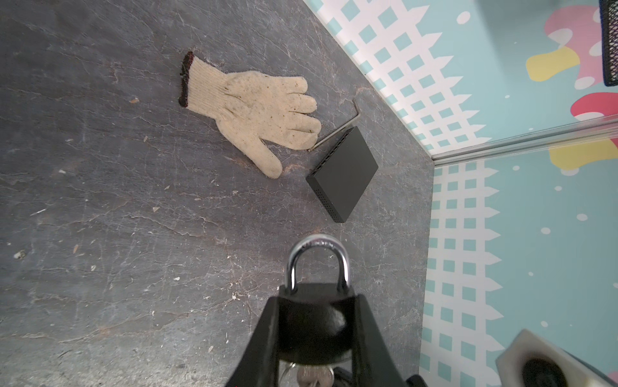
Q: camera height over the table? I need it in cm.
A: Roughly 29.2 cm
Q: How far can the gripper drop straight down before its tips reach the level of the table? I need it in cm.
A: Roughly 21.4 cm
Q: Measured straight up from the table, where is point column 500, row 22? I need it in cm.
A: Roughly 23.8 cm
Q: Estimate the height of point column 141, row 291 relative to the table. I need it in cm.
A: Roughly 0.0 cm
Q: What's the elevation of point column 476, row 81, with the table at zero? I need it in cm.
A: Roughly 17.3 cm
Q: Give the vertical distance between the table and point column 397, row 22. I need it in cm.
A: Roughly 9.5 cm
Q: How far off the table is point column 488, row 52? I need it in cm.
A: Roughly 20.9 cm
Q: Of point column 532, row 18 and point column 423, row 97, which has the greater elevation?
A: Point column 532, row 18
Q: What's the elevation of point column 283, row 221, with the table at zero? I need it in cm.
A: Roughly 0.0 cm
